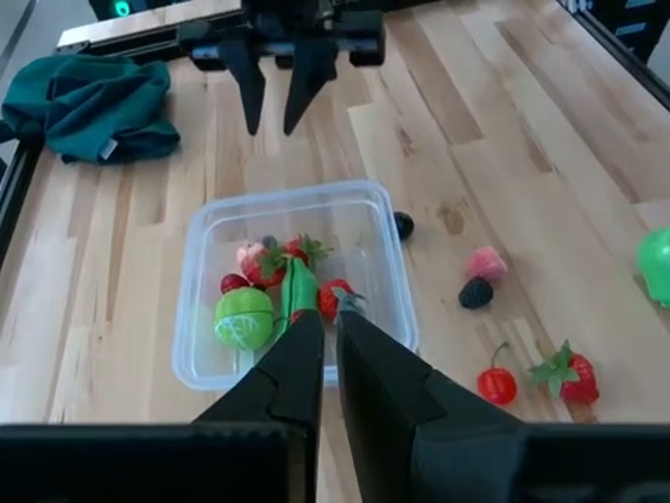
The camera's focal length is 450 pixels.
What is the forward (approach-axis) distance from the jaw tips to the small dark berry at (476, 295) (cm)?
22.9 cm
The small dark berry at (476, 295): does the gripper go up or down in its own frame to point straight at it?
Down
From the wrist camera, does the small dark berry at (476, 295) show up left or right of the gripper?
Right
